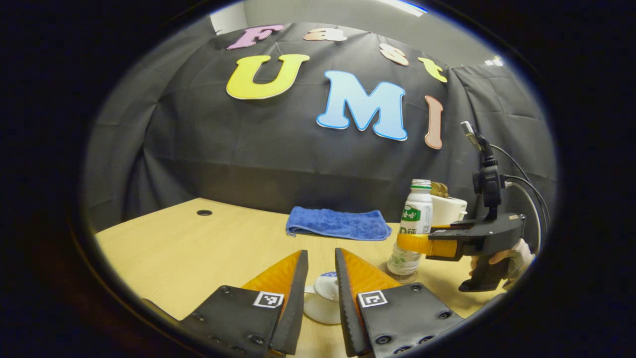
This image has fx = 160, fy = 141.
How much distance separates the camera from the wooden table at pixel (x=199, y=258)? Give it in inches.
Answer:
From the lens, the wooden table at pixel (x=199, y=258) is about 8.6 inches away.
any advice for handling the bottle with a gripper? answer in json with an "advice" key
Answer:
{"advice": "grip it around the body with gentle, even pressure and keep it upright so it doesn't tip or get crushed"}
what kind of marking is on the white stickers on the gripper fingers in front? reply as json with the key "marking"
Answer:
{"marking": "black and white square fiducial tags"}
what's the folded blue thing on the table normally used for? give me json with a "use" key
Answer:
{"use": "wiping or drying things"}
